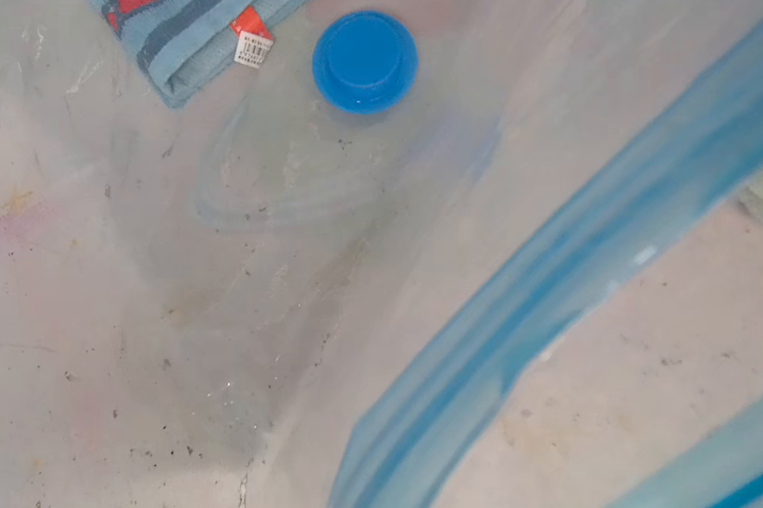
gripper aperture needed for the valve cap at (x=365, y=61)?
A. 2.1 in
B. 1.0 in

A. 2.1 in

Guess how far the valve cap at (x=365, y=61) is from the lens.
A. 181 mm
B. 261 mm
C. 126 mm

B. 261 mm

